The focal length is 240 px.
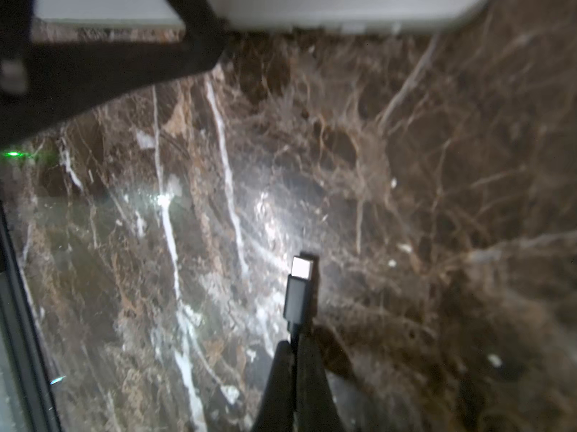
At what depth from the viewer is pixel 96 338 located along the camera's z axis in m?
0.165

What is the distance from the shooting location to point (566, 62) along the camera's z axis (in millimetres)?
58

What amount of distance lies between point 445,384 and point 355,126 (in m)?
0.085

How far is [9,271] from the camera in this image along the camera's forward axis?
8.13 inches

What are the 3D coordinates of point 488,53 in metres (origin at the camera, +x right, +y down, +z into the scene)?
(0.055, -0.042, 0.064)

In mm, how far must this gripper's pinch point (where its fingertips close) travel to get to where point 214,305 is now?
46

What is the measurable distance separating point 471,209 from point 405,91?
39 mm

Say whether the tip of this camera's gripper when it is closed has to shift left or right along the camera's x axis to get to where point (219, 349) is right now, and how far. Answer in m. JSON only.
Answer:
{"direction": "left", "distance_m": 0.037}

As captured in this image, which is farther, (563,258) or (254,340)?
(254,340)

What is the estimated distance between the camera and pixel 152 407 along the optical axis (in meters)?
0.146

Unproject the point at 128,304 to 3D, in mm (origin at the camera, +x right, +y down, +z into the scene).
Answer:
(-93, 48, 145)

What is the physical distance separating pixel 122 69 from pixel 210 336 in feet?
0.349

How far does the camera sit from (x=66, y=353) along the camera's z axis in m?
0.185

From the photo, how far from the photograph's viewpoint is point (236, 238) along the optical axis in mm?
107

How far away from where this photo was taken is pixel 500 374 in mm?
71

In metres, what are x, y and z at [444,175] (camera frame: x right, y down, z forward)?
(0.047, -0.011, 0.072)

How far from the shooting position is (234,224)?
0.350 feet

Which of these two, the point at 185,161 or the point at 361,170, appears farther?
the point at 185,161

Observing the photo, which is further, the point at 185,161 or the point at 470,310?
the point at 185,161

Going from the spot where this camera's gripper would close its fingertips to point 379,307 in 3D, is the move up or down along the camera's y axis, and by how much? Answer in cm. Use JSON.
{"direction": "up", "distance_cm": 2.1}

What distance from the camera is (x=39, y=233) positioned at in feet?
0.602

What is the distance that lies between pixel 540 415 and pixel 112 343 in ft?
0.674

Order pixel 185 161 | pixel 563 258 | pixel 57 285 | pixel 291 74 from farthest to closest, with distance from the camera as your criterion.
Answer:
1. pixel 57 285
2. pixel 185 161
3. pixel 291 74
4. pixel 563 258

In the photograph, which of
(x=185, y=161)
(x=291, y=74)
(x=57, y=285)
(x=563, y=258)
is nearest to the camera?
(x=563, y=258)

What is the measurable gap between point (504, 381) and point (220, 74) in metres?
0.141

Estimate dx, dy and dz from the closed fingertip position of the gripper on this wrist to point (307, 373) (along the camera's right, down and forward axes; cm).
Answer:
(0.2, -0.6, -2.2)
